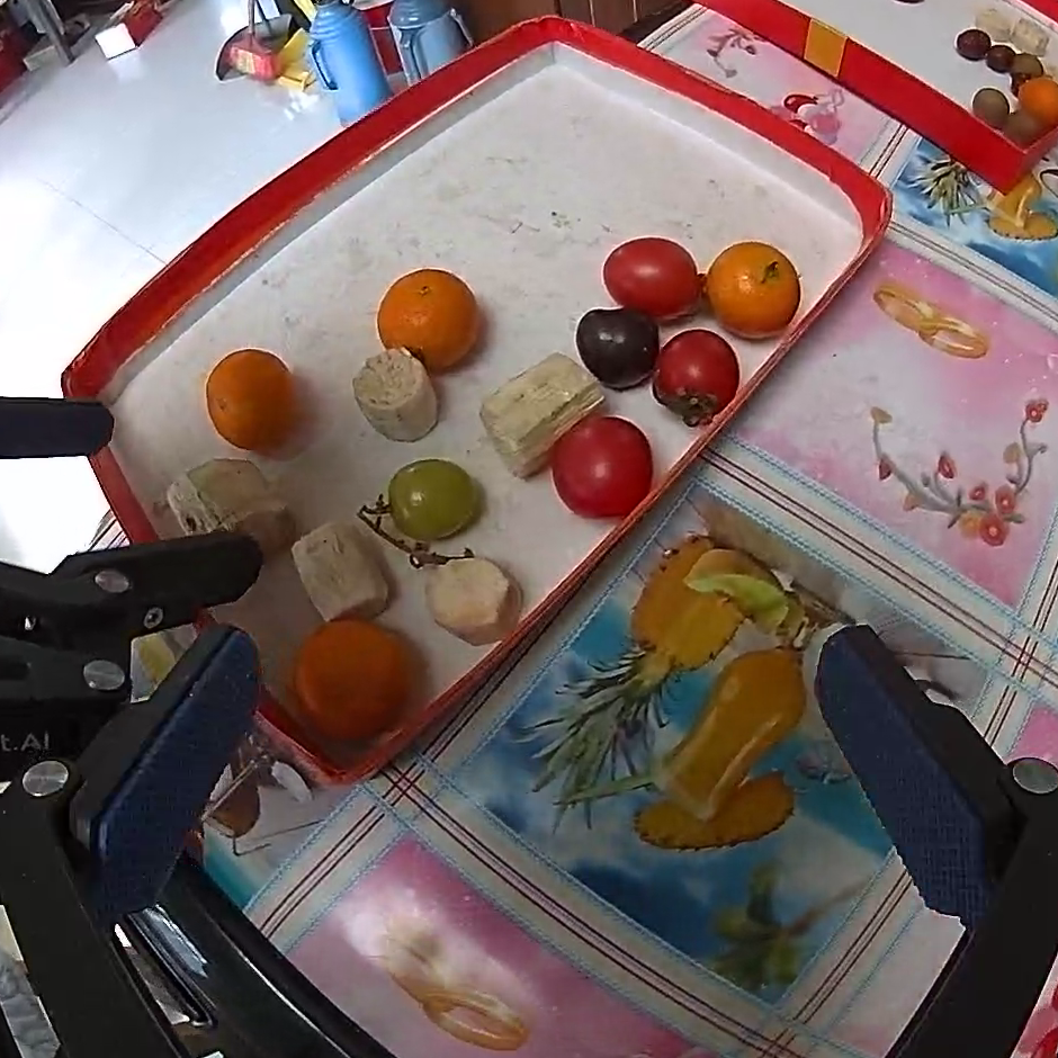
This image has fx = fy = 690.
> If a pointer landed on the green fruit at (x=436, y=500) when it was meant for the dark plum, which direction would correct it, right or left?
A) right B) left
A)
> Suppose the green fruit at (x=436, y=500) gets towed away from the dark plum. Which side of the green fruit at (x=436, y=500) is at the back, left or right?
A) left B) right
B)
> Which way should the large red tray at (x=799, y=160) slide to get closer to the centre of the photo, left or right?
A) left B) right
A)
